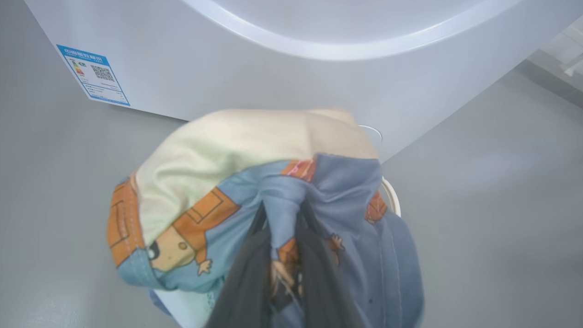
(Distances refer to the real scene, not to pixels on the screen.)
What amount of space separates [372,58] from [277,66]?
0.378 ft

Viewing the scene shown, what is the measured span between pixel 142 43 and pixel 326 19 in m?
0.216

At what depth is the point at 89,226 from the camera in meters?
0.306

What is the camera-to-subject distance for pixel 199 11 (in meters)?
0.227

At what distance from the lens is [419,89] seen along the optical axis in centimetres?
30.5

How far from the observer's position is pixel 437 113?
0.345m

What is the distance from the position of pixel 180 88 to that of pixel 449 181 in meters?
0.635

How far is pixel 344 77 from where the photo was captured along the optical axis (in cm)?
29.6

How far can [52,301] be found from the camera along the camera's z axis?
262mm

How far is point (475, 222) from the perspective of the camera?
0.541 m

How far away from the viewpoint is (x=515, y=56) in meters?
0.248

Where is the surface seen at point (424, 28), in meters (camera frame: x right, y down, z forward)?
(0.145, -0.148, 0.241)

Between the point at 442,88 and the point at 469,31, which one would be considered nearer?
the point at 469,31

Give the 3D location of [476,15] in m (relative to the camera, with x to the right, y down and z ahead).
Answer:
(0.188, -0.151, 0.219)

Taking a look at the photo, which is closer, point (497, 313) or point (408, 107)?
point (408, 107)

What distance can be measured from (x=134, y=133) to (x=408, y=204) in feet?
1.815

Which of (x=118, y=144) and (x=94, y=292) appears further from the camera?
(x=118, y=144)
